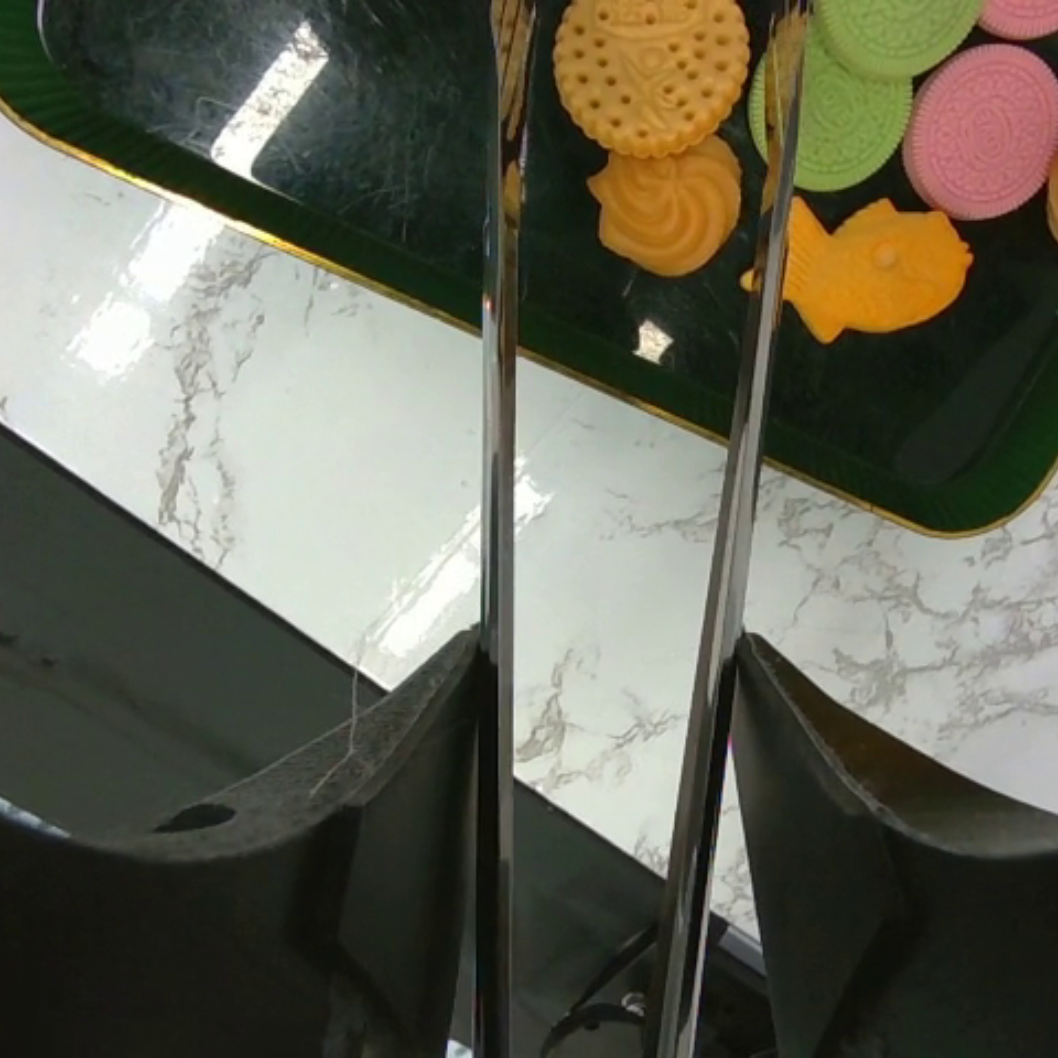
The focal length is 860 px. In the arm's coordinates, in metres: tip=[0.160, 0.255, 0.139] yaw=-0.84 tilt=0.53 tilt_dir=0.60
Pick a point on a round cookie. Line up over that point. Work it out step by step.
Round cookie: pixel (653, 73)
Going straight down, the gripper lands at: (576, 460)
Gap right in the picture ≈ 0.020 m
Gap up in the picture ≈ 0.106 m
Picture right, in the arm's axes = (cos(yaw), sin(yaw)) = (cos(-0.84), sin(-0.84)) = (0.667, -0.745)
Picture up, in the arm's axes = (-sin(yaw), cos(yaw)) = (0.745, 0.667)
Move = gap right × picture right + gap up × picture up = 0.020 × (0.667, -0.745) + 0.106 × (0.745, 0.667) = (0.092, 0.056) m
Goal = tip + move = (0.160, 0.255) + (0.092, 0.056) = (0.252, 0.311) m
Distance to move = √(0.092² + 0.056²) = 0.108 m
Lined up before moving (within 0.02 m)? 0.108 ≥ 0.02, so no
